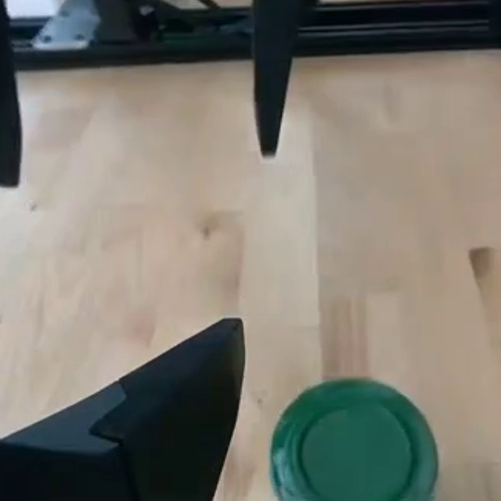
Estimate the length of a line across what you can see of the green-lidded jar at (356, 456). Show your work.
Real size ≈ 4.4 cm
Endpoints: (270, 456), (437, 456)
Apparent size = 437 - 270 = 167 px
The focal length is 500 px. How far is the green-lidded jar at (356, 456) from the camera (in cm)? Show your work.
Distance = focal length * real size / apparent size = 500 * 4.4 / 167 = 13.2 cm
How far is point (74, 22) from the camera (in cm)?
48.8
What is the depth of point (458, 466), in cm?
22.9
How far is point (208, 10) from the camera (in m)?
0.495
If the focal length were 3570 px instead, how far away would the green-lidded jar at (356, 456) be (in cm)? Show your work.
Distance = focal length * real size / apparent size = 3570 * 4.4 / 167 = 94.1 cm
